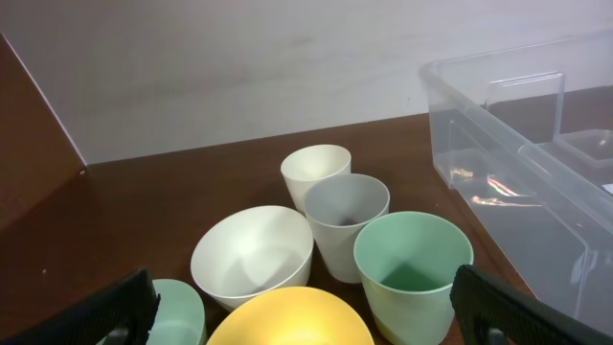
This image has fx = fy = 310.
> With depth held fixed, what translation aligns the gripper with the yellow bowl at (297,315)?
0.8 centimetres left, then 13.5 centimetres down
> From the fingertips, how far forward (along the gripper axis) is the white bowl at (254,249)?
21.1 centimetres
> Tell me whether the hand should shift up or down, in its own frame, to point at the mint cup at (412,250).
down
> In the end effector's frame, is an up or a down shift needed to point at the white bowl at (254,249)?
down
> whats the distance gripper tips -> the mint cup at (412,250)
18.4 centimetres
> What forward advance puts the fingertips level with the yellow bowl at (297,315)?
9.9 centimetres
